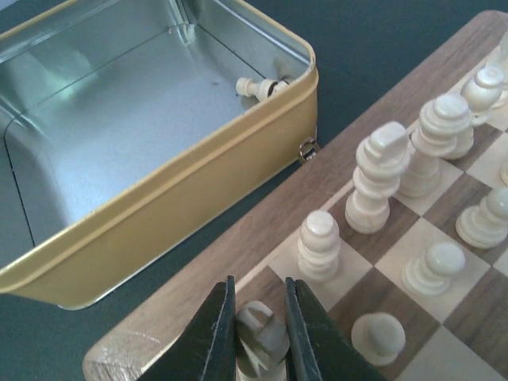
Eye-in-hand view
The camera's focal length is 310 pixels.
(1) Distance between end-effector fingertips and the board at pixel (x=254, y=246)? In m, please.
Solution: Close to 0.043 meters.
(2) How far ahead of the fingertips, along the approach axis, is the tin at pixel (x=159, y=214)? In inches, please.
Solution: 2.1 inches from the fingertips.
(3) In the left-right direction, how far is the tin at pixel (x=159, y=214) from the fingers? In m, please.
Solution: Looks like 0.046 meters to the left.
